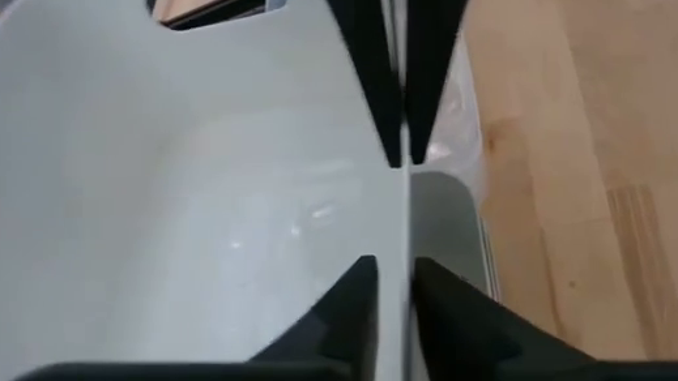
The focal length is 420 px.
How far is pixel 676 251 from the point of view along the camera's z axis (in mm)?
250

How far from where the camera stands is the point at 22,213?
20.1 centimetres

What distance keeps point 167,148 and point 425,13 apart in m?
0.219

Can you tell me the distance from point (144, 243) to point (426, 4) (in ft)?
0.704

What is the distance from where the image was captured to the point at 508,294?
0.937ft

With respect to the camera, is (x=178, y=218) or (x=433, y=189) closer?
(x=433, y=189)

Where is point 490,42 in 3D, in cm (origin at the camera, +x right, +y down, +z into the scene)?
(13.6, -13.3, 37.6)

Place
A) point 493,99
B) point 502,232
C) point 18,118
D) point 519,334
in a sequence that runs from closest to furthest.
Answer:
1. point 519,334
2. point 18,118
3. point 502,232
4. point 493,99

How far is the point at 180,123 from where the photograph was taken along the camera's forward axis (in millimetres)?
277

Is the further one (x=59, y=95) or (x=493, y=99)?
(x=493, y=99)

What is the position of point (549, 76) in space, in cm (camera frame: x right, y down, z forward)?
(17.1, -9.3, 33.7)

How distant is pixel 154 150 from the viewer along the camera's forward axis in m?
0.272

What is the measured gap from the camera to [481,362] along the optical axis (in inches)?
2.43

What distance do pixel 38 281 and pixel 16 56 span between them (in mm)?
103

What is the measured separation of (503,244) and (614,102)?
0.135 meters

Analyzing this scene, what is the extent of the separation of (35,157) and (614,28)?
39.8cm

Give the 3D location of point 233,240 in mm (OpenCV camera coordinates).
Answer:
(-60, 29, 243)

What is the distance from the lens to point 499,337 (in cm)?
6.3

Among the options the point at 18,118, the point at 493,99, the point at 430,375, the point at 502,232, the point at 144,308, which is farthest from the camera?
the point at 493,99

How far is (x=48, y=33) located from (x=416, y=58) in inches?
7.51

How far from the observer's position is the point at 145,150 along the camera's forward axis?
26.8 cm

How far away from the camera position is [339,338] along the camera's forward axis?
6.4cm
